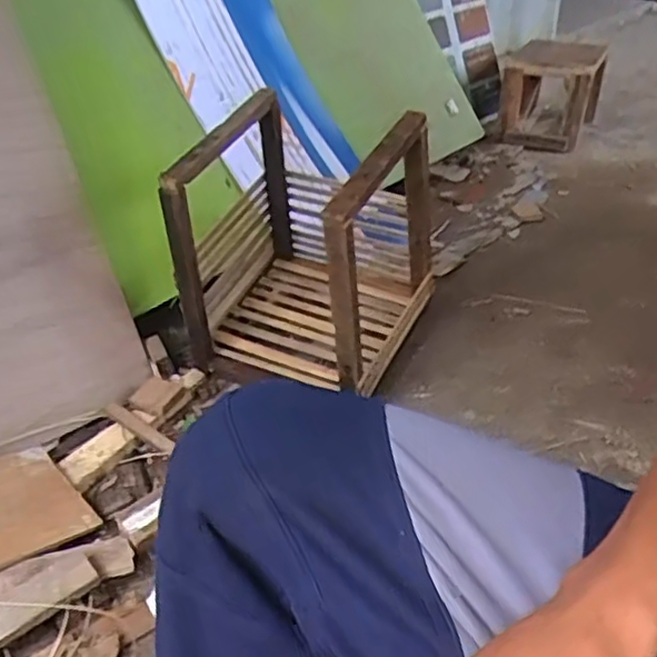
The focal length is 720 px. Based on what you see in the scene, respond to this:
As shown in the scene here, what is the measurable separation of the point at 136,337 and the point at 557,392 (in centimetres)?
69.0

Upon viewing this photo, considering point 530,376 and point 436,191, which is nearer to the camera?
point 530,376

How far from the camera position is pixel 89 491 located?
3.184 ft

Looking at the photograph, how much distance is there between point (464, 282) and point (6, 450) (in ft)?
2.859

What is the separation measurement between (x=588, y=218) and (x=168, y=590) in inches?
61.76

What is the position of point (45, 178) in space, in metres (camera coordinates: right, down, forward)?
(-0.410, -0.217, 1.043)

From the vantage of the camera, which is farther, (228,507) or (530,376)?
(530,376)

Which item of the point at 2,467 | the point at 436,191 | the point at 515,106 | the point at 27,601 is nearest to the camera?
the point at 27,601

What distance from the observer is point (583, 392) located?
1.149m

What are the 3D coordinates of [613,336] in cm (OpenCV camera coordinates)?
(51.2, 1.4, 129.0)

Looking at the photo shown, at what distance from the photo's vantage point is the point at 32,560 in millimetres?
835

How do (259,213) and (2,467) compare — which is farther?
(259,213)

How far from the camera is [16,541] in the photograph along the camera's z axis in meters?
0.854

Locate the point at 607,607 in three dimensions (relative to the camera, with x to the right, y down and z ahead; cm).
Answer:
(11.7, 11.7, 30.0)

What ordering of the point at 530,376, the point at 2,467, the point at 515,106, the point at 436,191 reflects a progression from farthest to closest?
the point at 515,106 → the point at 436,191 → the point at 530,376 → the point at 2,467

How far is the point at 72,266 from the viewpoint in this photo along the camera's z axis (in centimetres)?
113.3

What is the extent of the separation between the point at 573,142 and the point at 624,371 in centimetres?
101.7

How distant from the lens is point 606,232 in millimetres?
1665

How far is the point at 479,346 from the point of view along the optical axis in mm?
1249

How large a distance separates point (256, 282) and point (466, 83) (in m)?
1.330

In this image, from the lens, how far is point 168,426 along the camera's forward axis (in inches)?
41.98

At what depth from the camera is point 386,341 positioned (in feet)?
3.662

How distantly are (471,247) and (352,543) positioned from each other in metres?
1.273
